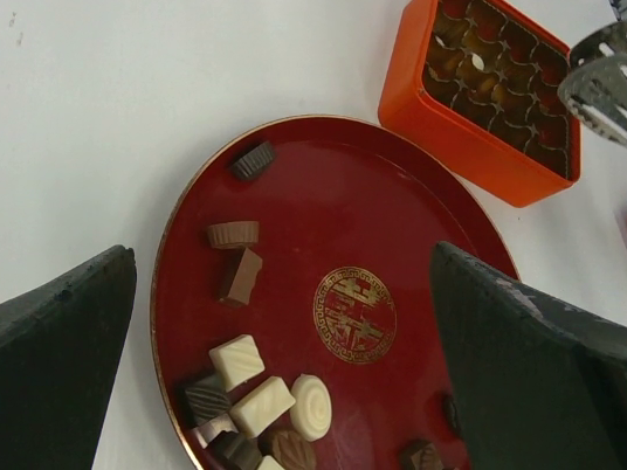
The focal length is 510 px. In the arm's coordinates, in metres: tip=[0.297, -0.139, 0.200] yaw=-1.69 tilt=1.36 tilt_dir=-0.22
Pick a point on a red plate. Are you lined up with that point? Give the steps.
Red plate: at (353, 201)
Spot straight below the gripper: (161, 345)
Offset right in the image ≈ 0.143 m
Offset up in the image ≈ 0.121 m
Image right, in the arm's axes = (cos(yaw), sin(yaw)) = (cos(-1.69), sin(-1.69)) = (-0.119, -0.993)
Image up, in the arm's axes = (-sin(yaw), cos(yaw)) = (0.993, -0.119)
Move = offset right × image right + offset up × image up = 0.143 × (-0.119, -0.993) + 0.121 × (0.993, -0.119) = (0.103, -0.156) m
New position = tip + move = (0.297, -0.139) + (0.103, -0.156) = (0.400, -0.295) m
Distance to move = √(0.103² + (-0.156)²) = 0.187 m
Lined up (within 0.02 m)? 0.187 ≥ 0.02, so no
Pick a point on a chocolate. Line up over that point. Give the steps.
Chocolate: at (240, 447)
Spot straight below the gripper: (161, 345)
Offset right in the image ≈ 0.049 m
Offset up in the image ≈ -0.054 m
Image right, in the arm's axes = (cos(yaw), sin(yaw)) = (cos(-1.69), sin(-1.69)) = (-0.119, -0.993)
Image up, in the arm's axes = (-sin(yaw), cos(yaw)) = (0.993, -0.119)
Move = offset right × image right + offset up × image up = 0.049 × (-0.119, -0.993) + (-0.054) × (0.993, -0.119) = (-0.059, -0.042) m
New position = tip + move = (0.297, -0.139) + (-0.059, -0.042) = (0.238, -0.181) m
Distance to move = √((-0.059)² + (-0.042)²) = 0.072 m
Lined up to begin with (within 0.02 m)? 0.072 ≥ 0.02, so no
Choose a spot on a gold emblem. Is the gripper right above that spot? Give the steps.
Gold emblem: at (353, 301)
Spot straight below the gripper: (161, 345)
Offset right in the image ≈ 0.138 m
Offset up in the image ≈ 0.042 m
Image right, in the arm's axes = (cos(yaw), sin(yaw)) = (cos(-1.69), sin(-1.69)) = (-0.119, -0.993)
Image up, in the arm's axes = (-sin(yaw), cos(yaw)) = (0.993, -0.119)
Move = offset right × image right + offset up × image up = 0.138 × (-0.119, -0.993) + 0.042 × (0.993, -0.119) = (0.025, -0.142) m
New position = tip + move = (0.297, -0.139) + (0.025, -0.142) = (0.322, -0.281) m
Distance to move = √(0.025² + (-0.142)²) = 0.144 m
Lined up (within 0.02 m)? 0.144 ≥ 0.02, so no
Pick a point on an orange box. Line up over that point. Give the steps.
Orange box: at (474, 153)
Spot straight below the gripper: (161, 345)
Offset right in the image ≈ 0.252 m
Offset up in the image ≈ 0.174 m
Image right, in the arm's axes = (cos(yaw), sin(yaw)) = (cos(-1.69), sin(-1.69)) = (-0.119, -0.993)
Image up, in the arm's axes = (-sin(yaw), cos(yaw)) = (0.993, -0.119)
Move = offset right × image right + offset up × image up = 0.252 × (-0.119, -0.993) + 0.174 × (0.993, -0.119) = (0.143, -0.271) m
New position = tip + move = (0.297, -0.139) + (0.143, -0.271) = (0.440, -0.410) m
Distance to move = √(0.143² + (-0.271)²) = 0.306 m
Lined up to begin with (within 0.02 m)? 0.306 ≥ 0.02, so no
